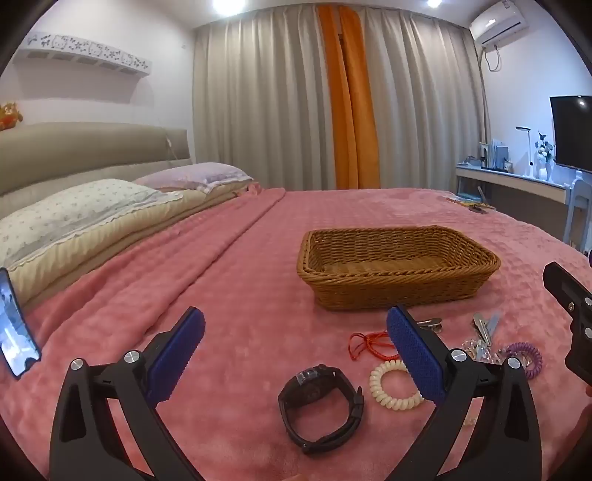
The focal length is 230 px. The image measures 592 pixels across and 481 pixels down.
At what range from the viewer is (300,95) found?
5.790 feet

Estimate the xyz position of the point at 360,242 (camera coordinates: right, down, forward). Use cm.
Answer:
(11.5, -0.4, 39.9)

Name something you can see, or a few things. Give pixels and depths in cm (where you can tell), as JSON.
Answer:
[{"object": "red cord", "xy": [370, 344]}, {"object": "black watch", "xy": [320, 405], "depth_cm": 15.2}, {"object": "empty wicker basket", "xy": [398, 273], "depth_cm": 23.1}, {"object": "phone", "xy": [15, 325]}, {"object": "cream coil hair tie", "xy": [394, 385]}]

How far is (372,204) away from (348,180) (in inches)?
46.39

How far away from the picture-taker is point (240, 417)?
142 millimetres

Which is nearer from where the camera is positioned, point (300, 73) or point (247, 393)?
point (247, 393)

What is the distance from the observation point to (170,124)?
1562 mm

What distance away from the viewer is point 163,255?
1.495ft

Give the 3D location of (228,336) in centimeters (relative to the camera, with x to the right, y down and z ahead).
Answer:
(-7.9, 10.7, 24.2)

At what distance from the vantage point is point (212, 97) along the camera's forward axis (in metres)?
1.838

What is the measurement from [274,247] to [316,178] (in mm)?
1628

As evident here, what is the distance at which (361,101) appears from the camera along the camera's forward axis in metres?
1.727

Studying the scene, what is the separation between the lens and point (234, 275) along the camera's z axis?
39.2 centimetres

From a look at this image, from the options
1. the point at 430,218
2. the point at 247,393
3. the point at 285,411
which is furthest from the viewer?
the point at 430,218

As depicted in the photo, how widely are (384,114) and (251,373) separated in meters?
2.242

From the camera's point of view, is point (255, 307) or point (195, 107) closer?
point (255, 307)

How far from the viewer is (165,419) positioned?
5.05 inches

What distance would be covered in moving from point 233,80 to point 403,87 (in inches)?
65.40
